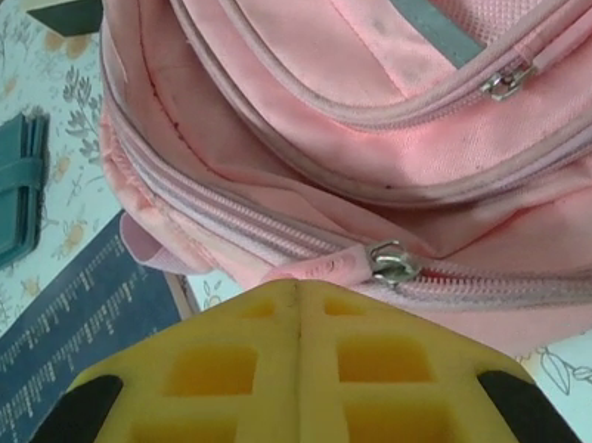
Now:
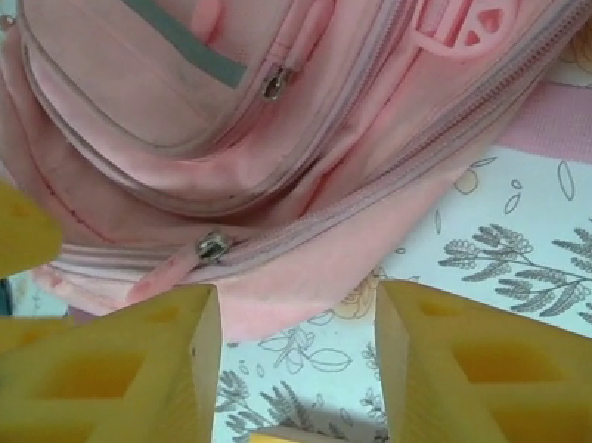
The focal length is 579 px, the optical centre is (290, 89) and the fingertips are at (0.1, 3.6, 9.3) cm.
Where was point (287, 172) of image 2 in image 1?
[478, 187]
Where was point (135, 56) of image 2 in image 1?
out of view
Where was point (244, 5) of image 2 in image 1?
out of view
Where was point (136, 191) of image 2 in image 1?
[259, 129]
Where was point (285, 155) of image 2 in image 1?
[483, 168]
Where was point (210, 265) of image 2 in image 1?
[382, 286]
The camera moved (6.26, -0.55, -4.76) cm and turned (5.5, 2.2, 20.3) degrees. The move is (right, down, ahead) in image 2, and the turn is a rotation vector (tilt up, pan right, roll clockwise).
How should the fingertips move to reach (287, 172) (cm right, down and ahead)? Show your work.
Same point in image 1: (478, 187)
Lens distortion: small
With the camera's turn undone = (478, 187) rotated by (-5.5, -2.2, -20.3) degrees = (489, 174)
Parallax in x = 489 - 287 = 202 px
Pixels from centre = 489 - 290 = 199 px
Depth = (focal length × move right - pixels from centre × move ahead) / parallax = (579 × 6.26 - 199 × (-4.76)) / 202 = (3624.54 - (-947.24)) / 202 = 4571.78 / 202 = 22.6 cm
Right of the camera = (x - centre x) × depth / focal length = (287 - 290) × 22.6 / 579 = -0.1 cm
Down from the camera = (y - centre y) × depth / focal length = (172 - 89) × 22.6 / 579 = 3.2 cm
From the fingertips = (right, down, depth) - fingertips = (-0.1, 3.2, 22.6) - (0.1, 3.6, 9.3) = (-0.2, -0.4, 13.3) cm
Between the fingers? no
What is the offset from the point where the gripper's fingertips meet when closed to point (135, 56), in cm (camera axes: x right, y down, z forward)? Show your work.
Same point in image 1: out of view, so can't triangulate
Depth by eye ≈ 27.4 cm
Right of the camera = (x - centre x) × depth / focal length = (135 - 290) × 27.4 / 579 = -7.3 cm
Down from the camera = (y - centre y) × depth / focal length = (56 - 89) × 27.4 / 579 = -1.6 cm
From the fingertips = (right, down, depth) - fingertips = (-7.3, -1.6, 27.4) - (0.1, 3.6, 9.3) = (-7.4, -5.2, 18.1) cm
Between the fingers? no
